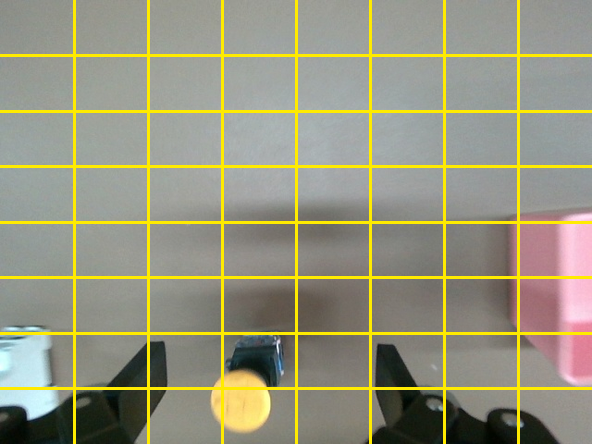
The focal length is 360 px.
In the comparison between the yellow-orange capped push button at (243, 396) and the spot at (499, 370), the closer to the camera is the yellow-orange capped push button at (243, 396).
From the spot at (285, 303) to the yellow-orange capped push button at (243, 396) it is 86 millimeters.
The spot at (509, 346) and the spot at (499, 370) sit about 22 millimeters from each other.
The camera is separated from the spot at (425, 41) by 266 millimeters.
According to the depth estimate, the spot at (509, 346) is 294 millimeters from the camera.
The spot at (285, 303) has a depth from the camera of 293 millimeters.
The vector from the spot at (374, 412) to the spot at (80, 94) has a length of 352 millimeters.
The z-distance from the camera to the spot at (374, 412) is 303 millimeters.
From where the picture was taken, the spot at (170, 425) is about 308 millimeters away.
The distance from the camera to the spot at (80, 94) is 276 millimeters.
